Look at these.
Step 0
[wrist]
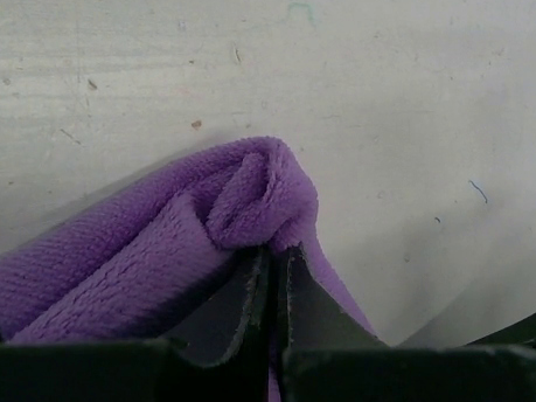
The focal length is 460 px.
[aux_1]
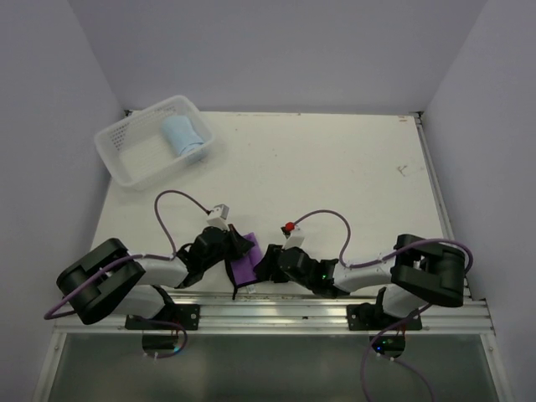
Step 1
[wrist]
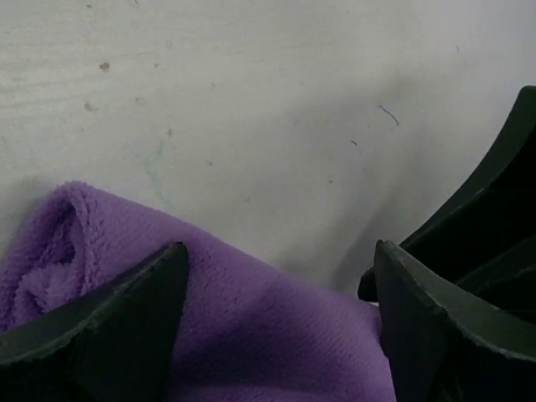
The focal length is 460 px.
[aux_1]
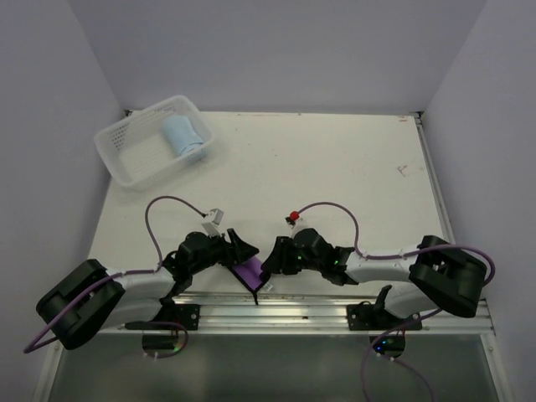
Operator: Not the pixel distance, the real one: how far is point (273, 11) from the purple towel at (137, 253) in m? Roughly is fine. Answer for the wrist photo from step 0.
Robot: 0.10 meters
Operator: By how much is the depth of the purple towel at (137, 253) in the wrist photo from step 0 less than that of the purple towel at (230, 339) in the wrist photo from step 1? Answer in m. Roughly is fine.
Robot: 0.03 meters
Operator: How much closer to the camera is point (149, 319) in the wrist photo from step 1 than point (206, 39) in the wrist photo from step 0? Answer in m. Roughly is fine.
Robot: 0.03 meters
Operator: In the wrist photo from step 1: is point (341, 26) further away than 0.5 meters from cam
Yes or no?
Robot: no
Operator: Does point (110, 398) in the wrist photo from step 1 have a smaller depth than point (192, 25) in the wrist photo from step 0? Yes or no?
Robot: yes
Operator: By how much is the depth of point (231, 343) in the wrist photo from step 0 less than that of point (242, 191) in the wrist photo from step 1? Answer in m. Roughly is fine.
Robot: 0.12 meters
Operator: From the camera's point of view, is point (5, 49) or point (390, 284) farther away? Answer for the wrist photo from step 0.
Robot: point (390, 284)
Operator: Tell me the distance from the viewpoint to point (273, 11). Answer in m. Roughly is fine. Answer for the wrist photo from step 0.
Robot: 0.16 meters
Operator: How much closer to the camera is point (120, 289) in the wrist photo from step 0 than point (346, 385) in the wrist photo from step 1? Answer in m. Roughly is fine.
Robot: 0.04 meters
